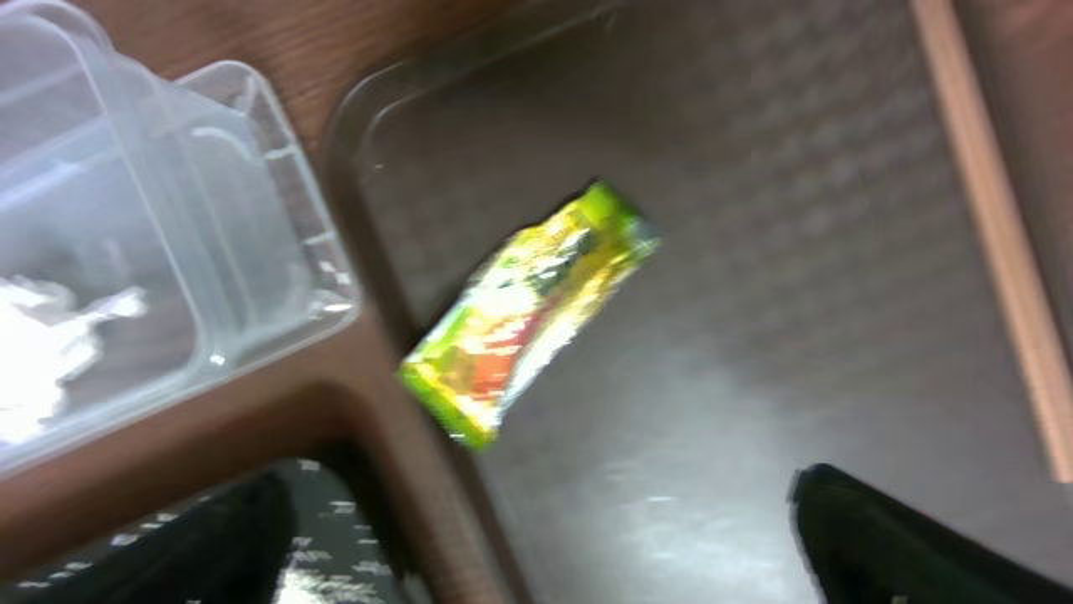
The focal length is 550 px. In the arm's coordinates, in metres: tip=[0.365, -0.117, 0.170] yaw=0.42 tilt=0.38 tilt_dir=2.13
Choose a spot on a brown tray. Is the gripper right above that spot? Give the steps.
Brown tray: at (798, 344)
Where the gripper would land: (559, 342)
Offset right in the image ≈ 0.115 m
Offset up in the image ≈ 0.001 m
Image right, in the arm's axes = (cos(yaw), sin(yaw)) = (cos(0.42), sin(0.42)) = (0.913, 0.408)
Image up, in the arm's axes = (-sin(yaw), cos(yaw)) = (-0.408, 0.913)
Move = offset right × image right + offset up × image up = 0.115 × (0.913, 0.408) + 0.001 × (-0.408, 0.913) = (0.105, 0.048) m
New position = tip + move = (0.365, -0.117) + (0.105, 0.048) = (0.470, -0.069) m
Length of the move = √(0.105² + 0.048²) = 0.115 m
Lined up (within 0.02 m)? 0.115 ≥ 0.02, so no
